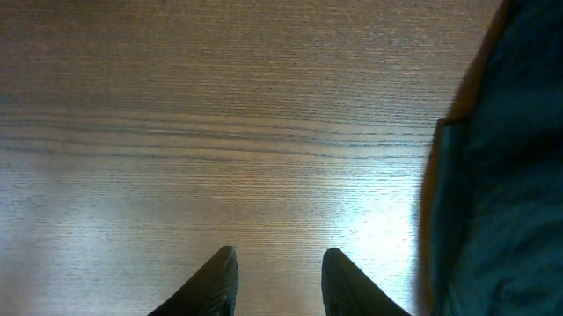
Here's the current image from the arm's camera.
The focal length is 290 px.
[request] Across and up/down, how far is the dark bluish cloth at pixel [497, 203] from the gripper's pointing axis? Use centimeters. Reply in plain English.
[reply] Go 15.6 cm right and 4.3 cm down.
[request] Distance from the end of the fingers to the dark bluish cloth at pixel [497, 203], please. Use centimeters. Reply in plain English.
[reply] Around 19.0 cm, I'd say.
